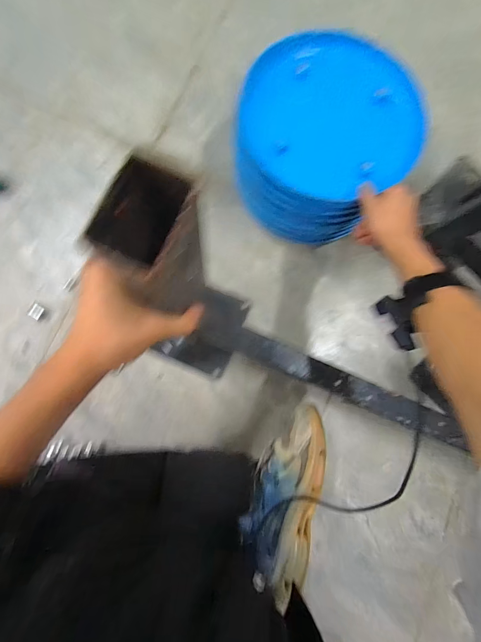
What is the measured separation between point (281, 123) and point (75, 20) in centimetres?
56.7

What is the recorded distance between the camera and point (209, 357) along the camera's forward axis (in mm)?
540

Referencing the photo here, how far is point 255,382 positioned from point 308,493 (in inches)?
7.69

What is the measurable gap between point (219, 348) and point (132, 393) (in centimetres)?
17.6

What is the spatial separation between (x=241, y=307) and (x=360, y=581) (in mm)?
536

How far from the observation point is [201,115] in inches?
24.54

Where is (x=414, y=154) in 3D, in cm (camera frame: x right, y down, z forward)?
(27.1, -25.9, 45.1)

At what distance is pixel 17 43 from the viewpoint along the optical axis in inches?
24.35

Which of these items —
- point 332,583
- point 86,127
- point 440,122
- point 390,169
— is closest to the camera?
point 390,169

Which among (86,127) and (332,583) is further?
(86,127)

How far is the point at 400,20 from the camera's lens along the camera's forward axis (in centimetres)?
72.4

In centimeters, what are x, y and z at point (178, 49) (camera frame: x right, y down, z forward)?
(-13.8, -60.7, 64.6)

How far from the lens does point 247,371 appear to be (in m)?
0.54

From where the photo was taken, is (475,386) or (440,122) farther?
(440,122)

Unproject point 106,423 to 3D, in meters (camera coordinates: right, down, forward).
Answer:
(-0.237, 0.182, 0.514)

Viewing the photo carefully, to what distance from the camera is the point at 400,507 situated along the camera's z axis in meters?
0.53

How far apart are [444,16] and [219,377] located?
3.430 ft

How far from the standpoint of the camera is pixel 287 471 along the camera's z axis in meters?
0.45

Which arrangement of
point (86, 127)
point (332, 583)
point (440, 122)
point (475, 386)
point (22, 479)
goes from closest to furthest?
point (22, 479) < point (475, 386) < point (332, 583) < point (86, 127) < point (440, 122)

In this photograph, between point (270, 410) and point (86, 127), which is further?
point (86, 127)

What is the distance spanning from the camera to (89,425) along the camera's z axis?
51.0cm

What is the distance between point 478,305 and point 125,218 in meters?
0.29

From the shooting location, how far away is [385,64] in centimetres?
45.1
